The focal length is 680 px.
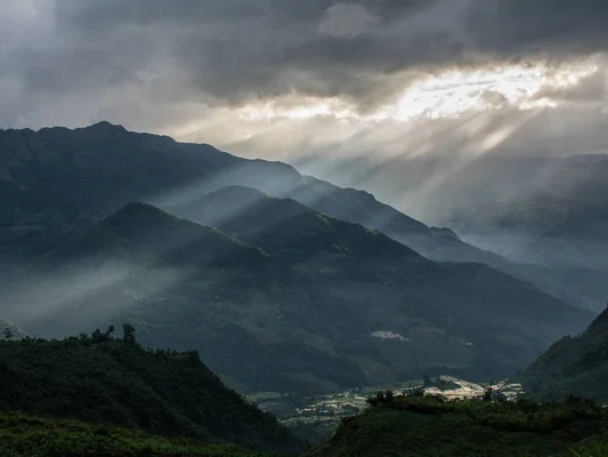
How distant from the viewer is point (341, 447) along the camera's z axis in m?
59.5

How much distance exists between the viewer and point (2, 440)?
6384 cm

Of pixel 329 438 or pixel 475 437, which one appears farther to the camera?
pixel 329 438

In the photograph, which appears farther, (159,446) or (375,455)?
(159,446)

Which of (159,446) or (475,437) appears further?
(159,446)

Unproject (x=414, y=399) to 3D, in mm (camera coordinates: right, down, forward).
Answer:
(10046, 15497, 62174)

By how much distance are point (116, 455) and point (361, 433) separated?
69.6 ft

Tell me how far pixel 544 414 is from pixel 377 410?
15016 mm

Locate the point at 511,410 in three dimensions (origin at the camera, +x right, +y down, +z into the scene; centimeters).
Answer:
(1772, 1554, 5860)

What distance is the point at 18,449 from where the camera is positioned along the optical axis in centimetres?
5887

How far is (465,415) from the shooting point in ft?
189

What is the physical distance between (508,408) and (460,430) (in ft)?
24.6

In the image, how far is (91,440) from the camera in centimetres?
6229

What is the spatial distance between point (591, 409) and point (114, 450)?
40224 mm

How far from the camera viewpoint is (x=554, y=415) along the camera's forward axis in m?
53.9

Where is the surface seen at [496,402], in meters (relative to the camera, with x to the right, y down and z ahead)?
(18.04, 16.29, 64.23)

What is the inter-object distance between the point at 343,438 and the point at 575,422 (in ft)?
64.2

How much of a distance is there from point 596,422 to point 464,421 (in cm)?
985

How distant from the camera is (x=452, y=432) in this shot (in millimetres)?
55052

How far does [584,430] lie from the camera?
5204cm

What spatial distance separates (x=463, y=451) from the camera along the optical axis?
2048 inches
